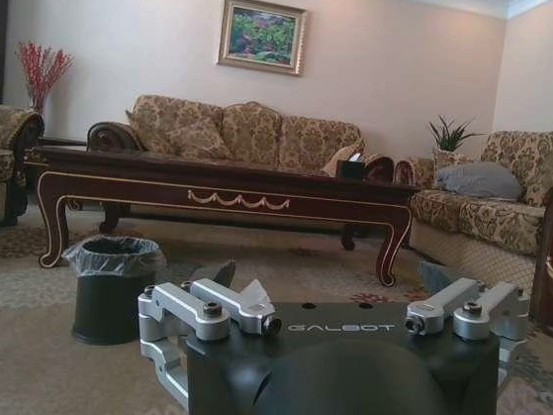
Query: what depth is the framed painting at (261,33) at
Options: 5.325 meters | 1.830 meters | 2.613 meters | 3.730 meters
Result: 3.730 meters
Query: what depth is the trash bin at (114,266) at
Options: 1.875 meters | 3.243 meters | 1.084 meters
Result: 1.084 meters
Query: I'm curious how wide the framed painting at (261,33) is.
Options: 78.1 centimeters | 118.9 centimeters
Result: 78.1 centimeters
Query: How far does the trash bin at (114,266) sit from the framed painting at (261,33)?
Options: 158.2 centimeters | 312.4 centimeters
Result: 312.4 centimeters
